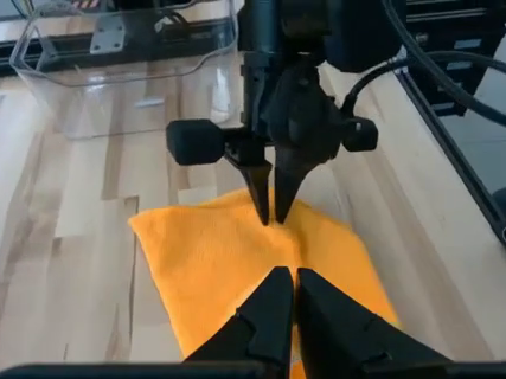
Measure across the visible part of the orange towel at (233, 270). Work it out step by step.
Real span: about 19.8 cm
Opposite edges: (155, 282), (365, 250)
Span in pixels = sqrt((365 - 155)^2 + (282 - 250)^2) = 212 px
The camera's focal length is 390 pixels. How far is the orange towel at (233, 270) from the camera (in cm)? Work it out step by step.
Depth = focal length * real span / span in pixels = 390 * 19.8 / 212 = 36.4 cm
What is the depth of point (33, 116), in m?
0.52
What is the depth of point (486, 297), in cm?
34.4
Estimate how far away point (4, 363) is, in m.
0.32
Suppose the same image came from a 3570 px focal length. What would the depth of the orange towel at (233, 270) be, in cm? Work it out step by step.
Depth = focal length * real span / span in pixels = 3570 * 19.8 / 212 = 333.4 cm
